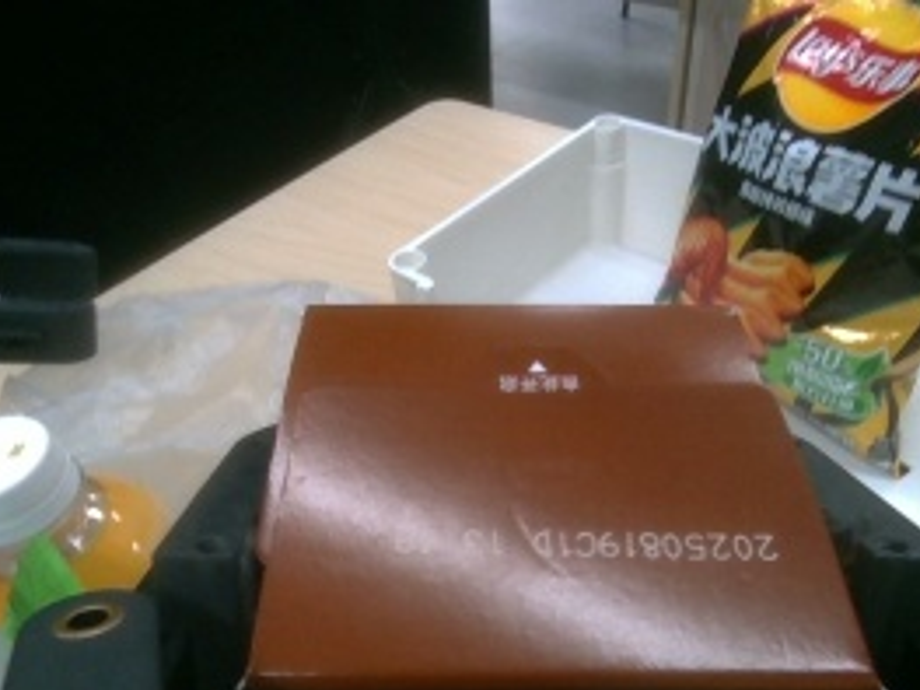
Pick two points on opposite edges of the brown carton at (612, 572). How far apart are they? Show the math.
Real span ~ 5.3 cm
Opposite edges: (260, 572), (841, 572)
Span in pixels = 841 - 260 = 581 px
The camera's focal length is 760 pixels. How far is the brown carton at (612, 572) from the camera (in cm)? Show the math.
Distance = focal length * real span / span in pixels = 760 * 5.3 / 581 = 6.9 cm
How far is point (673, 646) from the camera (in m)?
0.065
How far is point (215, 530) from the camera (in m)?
0.076
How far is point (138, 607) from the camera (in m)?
0.068
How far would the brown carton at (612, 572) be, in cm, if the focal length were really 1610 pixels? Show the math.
Distance = focal length * real span / span in pixels = 1610 * 5.3 / 581 = 14.7 cm
